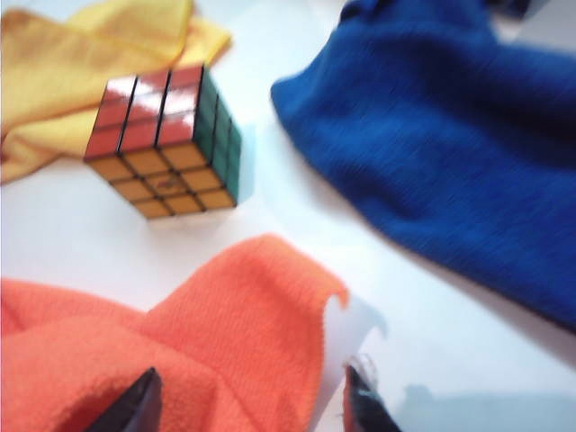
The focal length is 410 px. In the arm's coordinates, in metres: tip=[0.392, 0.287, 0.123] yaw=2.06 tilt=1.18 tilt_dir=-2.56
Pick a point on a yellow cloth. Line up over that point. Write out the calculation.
Yellow cloth: pixel (58, 67)
Going straight down, the gripper lands at: (311, 424)
Offset right in the image ≈ -0.180 m
Offset up in the image ≈ 0.233 m
Image right, in the arm's axes = (cos(yaw), sin(yaw)) = (cos(2.06), sin(2.06)) = (-0.470, 0.883)
Image up, in the arm's axes = (-sin(yaw), cos(yaw)) = (-0.883, -0.470)
Move = offset right × image right + offset up × image up = -0.180 × (-0.470, 0.883) + 0.233 × (-0.883, -0.470) = (-0.121, -0.268) m
Target = tip + move = (0.392, 0.287) + (-0.121, -0.268) = (0.271, 0.019) m
Distance to move = √((-0.121)² + (-0.268)²) = 0.294 m
Lined up before moving (within 0.02 m)? 0.294 ≥ 0.02, so no
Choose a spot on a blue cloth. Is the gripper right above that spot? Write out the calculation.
Blue cloth: pixel (441, 126)
Going straight down, the gripper lands at: (311, 424)
Offset right in the image ≈ 0.069 m
Offset up in the image ≈ 0.131 m
Image right, in the arm's axes = (cos(yaw), sin(yaw)) = (cos(2.06), sin(2.06)) = (-0.470, 0.883)
Image up, in the arm's axes = (-sin(yaw), cos(yaw)) = (-0.883, -0.470)
Move = offset right × image right + offset up × image up = 0.069 × (-0.470, 0.883) + 0.131 × (-0.883, -0.470) = (-0.148, -0.001) m
Target = tip + move = (0.392, 0.287) + (-0.148, -0.001) = (0.244, 0.286) m
Distance to move = √((-0.148)² + (-0.001)²) = 0.148 m
Lined up (within 0.02 m)? 0.148 ≥ 0.02, so no
